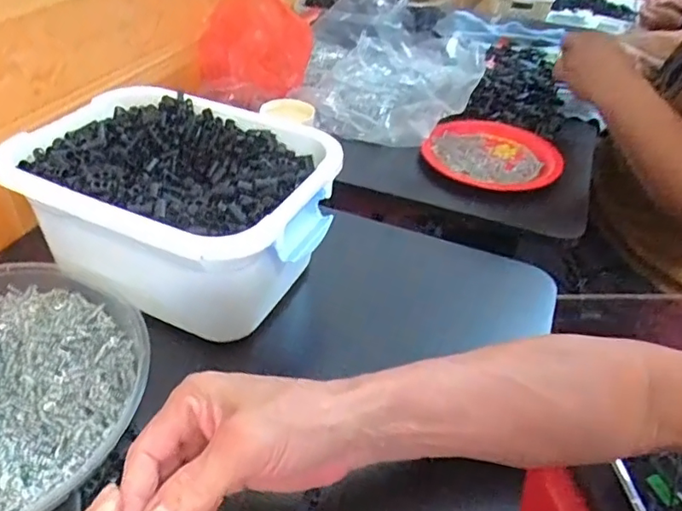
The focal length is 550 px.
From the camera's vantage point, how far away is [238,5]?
0.698 metres

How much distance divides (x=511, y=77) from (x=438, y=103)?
25.6 centimetres

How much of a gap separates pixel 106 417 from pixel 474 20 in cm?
99.5

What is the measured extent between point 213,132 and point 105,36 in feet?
0.612

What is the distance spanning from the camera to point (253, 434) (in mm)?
266

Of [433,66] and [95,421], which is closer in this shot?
[95,421]

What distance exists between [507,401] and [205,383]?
0.603ft

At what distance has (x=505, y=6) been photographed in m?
1.863

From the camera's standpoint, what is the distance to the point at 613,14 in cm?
212.7

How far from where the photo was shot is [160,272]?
405mm

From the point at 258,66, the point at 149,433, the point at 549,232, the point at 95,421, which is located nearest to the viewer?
the point at 149,433

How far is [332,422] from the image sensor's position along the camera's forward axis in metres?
0.291

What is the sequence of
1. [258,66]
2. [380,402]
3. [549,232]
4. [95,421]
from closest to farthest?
[380,402] → [95,421] → [549,232] → [258,66]

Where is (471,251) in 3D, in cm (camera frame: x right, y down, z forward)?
(12.9, -0.4, 56.0)

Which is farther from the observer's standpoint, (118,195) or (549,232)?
(549,232)

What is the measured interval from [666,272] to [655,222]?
6.9 cm

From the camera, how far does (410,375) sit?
33.5 centimetres

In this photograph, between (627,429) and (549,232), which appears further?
(549,232)

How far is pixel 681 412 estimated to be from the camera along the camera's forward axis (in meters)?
0.357

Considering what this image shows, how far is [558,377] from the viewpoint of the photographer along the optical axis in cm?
36.2

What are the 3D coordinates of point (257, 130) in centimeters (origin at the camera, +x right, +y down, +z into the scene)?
(-7.5, -11.3, 49.6)

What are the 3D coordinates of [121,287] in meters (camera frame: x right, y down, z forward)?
(-0.180, 0.026, 0.442)

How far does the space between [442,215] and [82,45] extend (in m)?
0.423
